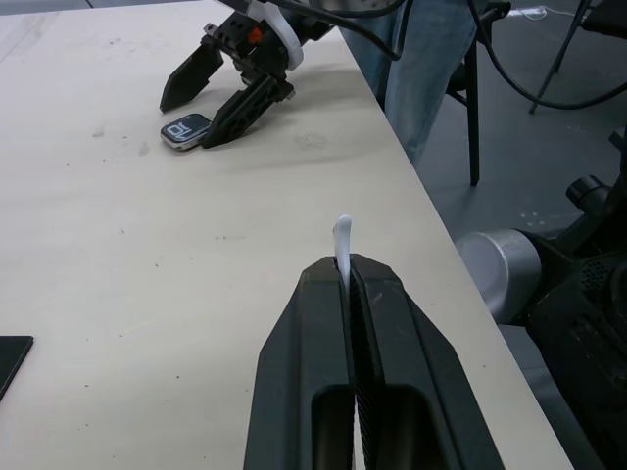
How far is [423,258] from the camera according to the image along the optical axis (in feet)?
0.763

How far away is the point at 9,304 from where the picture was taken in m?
0.217

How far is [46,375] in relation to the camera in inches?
7.32

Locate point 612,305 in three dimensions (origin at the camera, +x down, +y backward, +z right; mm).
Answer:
(52, -266, 214)

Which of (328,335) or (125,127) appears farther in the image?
(125,127)

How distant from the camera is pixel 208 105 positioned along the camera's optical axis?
37.1 cm

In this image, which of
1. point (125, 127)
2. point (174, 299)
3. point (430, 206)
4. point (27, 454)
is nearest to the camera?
point (27, 454)

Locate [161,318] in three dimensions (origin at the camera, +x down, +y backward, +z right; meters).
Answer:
(0.047, -0.206, -0.081)

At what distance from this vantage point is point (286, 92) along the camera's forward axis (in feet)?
1.074

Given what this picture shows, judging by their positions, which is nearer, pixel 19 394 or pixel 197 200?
pixel 19 394

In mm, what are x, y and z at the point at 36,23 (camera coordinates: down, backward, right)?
(-313, -569, -413)

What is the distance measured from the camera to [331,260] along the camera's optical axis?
3.52 inches

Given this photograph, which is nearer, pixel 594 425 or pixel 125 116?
pixel 594 425

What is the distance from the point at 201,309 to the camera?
0.688ft

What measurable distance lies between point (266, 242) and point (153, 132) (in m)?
0.176

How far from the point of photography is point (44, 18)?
59.2 cm

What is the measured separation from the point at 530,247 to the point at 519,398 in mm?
235

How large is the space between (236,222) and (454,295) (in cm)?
14.3

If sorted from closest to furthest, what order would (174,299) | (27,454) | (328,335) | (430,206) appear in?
(328,335) → (27,454) → (174,299) → (430,206)

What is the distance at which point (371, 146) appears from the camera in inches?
12.41

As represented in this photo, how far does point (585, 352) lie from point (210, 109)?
37.9 centimetres

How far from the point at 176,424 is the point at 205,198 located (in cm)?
15.5

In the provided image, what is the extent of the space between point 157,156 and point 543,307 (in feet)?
1.162
